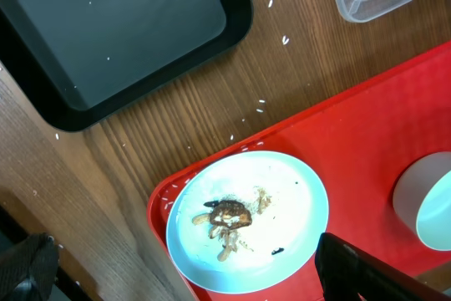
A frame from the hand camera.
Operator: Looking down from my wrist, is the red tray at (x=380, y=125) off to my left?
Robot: no
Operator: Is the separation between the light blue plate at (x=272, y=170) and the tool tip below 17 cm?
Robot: no
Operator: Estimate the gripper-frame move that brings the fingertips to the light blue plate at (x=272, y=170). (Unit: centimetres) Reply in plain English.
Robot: In the gripper frame, the offset from the fingertips to the light blue plate at (x=272, y=170) is 9.3 cm to the right, 7.6 cm down and 18.3 cm forward.
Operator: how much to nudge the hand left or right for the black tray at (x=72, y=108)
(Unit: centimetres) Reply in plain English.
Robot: Centering the tool tip on the black tray at (x=72, y=108) calls for a sideways translation of 10.6 cm to the left.
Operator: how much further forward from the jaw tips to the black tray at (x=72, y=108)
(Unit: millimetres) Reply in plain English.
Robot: Along the tool axis, the black tray at (x=72, y=108) sits beyond the tool tip by 172 mm.
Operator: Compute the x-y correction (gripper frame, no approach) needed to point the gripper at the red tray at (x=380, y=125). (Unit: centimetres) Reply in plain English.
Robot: To line the gripper up with the red tray at (x=380, y=125) in its own frame, it should move 21.7 cm to the right and 3.5 cm down.
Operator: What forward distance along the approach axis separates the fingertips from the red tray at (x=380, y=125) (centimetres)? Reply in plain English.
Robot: The forward offset of the red tray at (x=380, y=125) from the gripper's fingertips along the gripper's axis is 21.3 cm.
